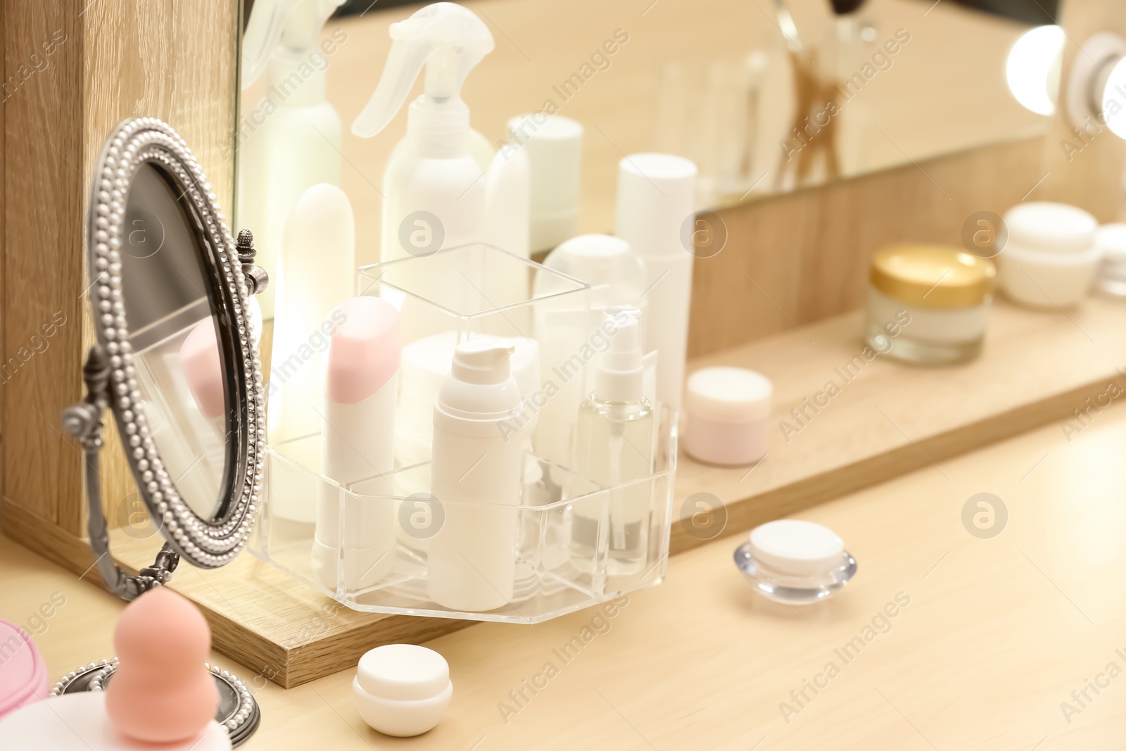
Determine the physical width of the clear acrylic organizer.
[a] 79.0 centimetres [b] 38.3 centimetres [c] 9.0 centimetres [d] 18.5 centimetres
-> [d]
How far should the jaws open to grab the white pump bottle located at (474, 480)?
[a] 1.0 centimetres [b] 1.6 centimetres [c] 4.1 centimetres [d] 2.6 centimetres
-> [c]
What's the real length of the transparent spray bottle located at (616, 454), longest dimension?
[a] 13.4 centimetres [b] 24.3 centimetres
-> [a]
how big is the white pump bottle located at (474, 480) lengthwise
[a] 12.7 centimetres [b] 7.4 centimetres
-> [a]
